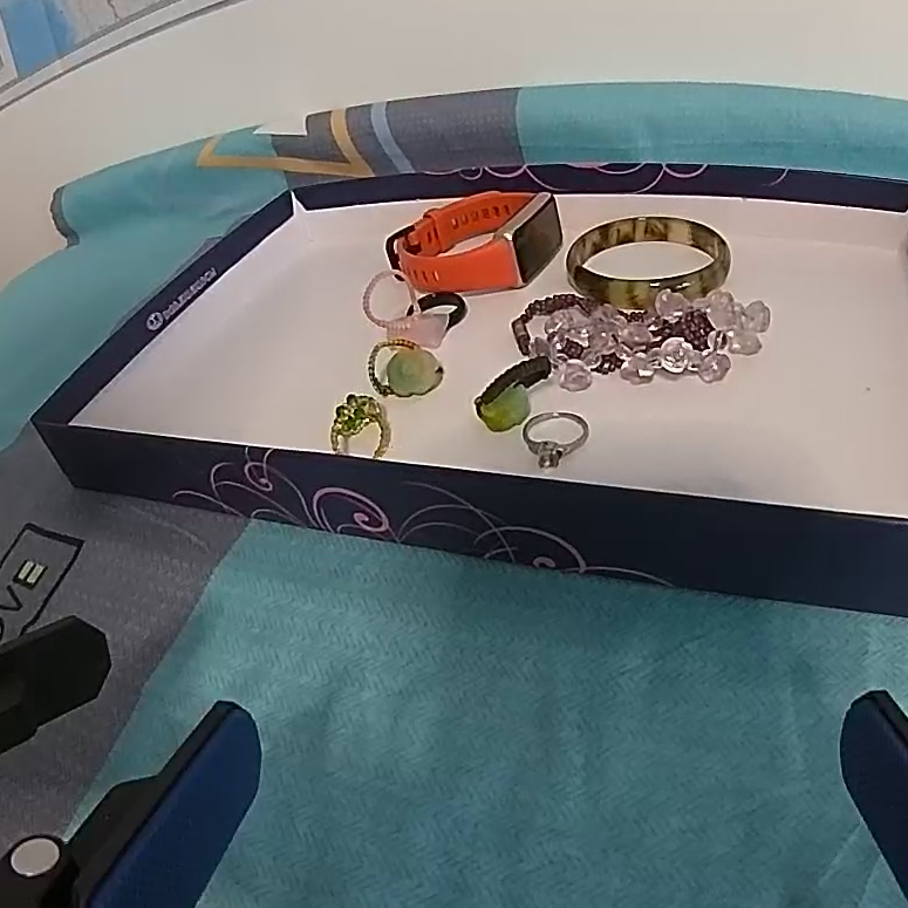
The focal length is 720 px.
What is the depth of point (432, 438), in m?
0.210
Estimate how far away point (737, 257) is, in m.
0.259
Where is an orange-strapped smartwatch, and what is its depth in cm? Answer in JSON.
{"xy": [518, 223], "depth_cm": 25.2}
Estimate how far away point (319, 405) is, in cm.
23.1
